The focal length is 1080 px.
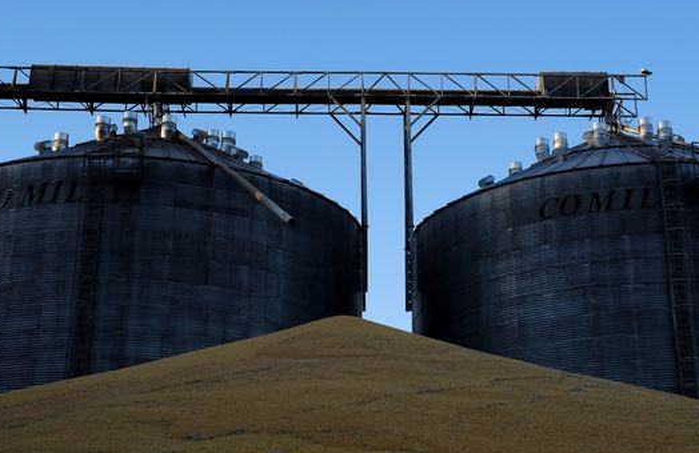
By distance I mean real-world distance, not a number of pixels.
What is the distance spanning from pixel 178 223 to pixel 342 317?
1056 cm

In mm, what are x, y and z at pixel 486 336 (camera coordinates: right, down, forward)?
(4858, 3911, 38363)

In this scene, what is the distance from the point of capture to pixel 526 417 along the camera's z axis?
765 inches

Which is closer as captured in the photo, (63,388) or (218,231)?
(63,388)

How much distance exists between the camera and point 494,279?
38.9m

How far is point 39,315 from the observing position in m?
36.8

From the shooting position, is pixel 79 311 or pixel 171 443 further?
pixel 79 311

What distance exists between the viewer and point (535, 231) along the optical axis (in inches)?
1510

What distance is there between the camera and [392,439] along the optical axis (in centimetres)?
1732

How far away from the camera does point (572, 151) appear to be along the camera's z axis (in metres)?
42.7

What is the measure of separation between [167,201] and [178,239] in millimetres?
1512

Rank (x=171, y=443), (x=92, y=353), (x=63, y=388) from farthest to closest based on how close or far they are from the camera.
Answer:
1. (x=92, y=353)
2. (x=63, y=388)
3. (x=171, y=443)

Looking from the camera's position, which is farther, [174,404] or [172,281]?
[172,281]

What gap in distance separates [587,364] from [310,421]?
62.1 ft

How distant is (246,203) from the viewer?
129ft

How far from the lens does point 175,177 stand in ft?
128

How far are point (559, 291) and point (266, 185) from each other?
38.1 feet

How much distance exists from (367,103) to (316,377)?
28595 mm

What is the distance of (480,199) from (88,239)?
14393 mm

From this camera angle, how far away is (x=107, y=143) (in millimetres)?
40847

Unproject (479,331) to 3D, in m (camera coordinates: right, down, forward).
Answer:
(4.66, 3.75, 38.71)

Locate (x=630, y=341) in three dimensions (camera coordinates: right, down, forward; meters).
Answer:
(9.19, 3.78, 35.19)

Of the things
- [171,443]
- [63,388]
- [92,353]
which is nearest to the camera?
[171,443]
